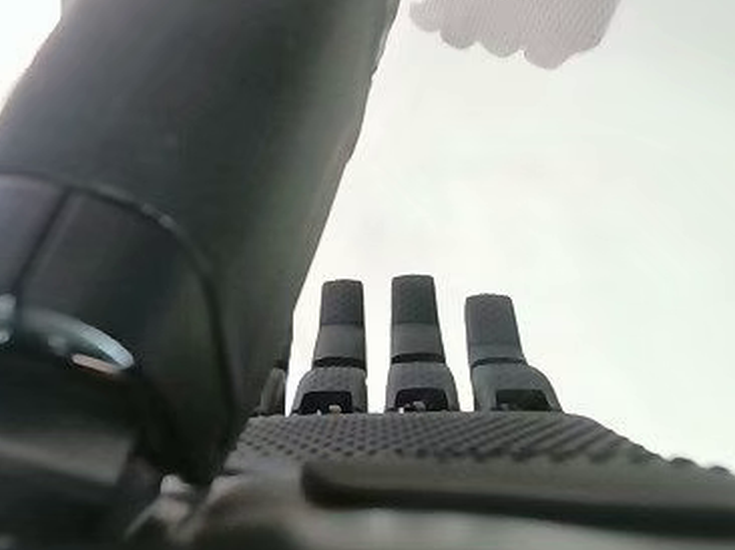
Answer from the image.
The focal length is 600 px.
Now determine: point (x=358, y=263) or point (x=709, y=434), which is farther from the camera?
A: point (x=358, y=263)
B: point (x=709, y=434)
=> A
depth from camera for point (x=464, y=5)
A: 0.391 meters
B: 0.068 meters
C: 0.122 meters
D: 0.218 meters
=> A
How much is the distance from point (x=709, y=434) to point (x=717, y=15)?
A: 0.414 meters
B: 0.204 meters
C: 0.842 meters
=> B
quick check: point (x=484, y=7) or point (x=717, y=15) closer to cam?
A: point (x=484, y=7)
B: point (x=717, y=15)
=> B
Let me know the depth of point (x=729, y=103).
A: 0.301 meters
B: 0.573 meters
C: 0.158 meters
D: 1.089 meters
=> A
